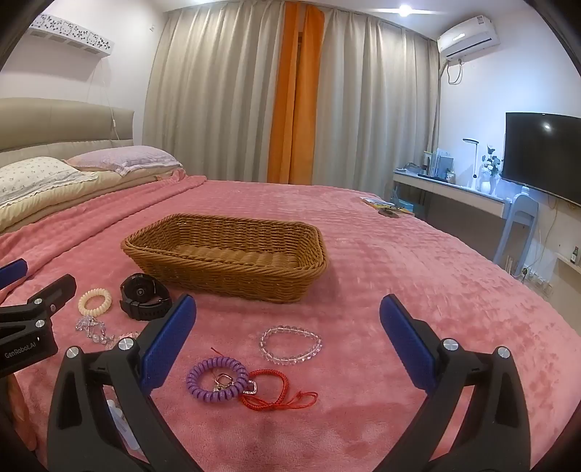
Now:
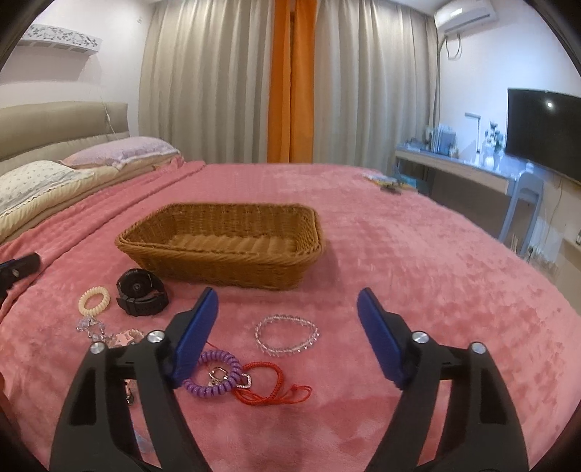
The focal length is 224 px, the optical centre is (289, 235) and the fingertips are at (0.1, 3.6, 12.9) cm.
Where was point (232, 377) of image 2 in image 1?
[240, 383]
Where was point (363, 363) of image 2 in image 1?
[365, 372]
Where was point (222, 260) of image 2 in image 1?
[229, 271]
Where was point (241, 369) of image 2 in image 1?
[248, 376]
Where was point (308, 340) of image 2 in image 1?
[312, 350]
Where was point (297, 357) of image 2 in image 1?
[301, 366]
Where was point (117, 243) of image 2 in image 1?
[123, 247]
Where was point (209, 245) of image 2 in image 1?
[214, 256]
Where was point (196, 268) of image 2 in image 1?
[201, 278]
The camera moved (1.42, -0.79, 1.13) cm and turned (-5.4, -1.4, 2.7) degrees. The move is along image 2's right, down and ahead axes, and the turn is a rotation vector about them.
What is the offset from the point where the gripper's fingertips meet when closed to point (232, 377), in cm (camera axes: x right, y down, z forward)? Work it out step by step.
Match in image 1: (240, 383)
Lens distortion: too large to triangulate
Depth by eye ≈ 14.8 cm
Right of the camera ≈ -4.5 cm
Down from the camera ≈ 11.3 cm
Offset = (right, down, depth) − fingertips = (-4.5, 11.3, 14.8) − (0.1, 3.6, 12.9) = (-4.6, 7.7, 1.9) cm
Is that point where the fingertips would close? no
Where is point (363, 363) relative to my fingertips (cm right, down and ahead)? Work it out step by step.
Match in image 1: (365, 372)
Lens distortion: too large to triangulate
Depth by eye ≈ 17.2 cm
Right of the camera ≈ 6.7 cm
Down from the camera ≈ 11.6 cm
Offset = (right, down, depth) − fingertips = (6.7, 11.6, 17.2) − (0.1, 3.6, 12.9) = (6.6, 8.0, 4.3) cm
Is that point where the fingertips would close? no
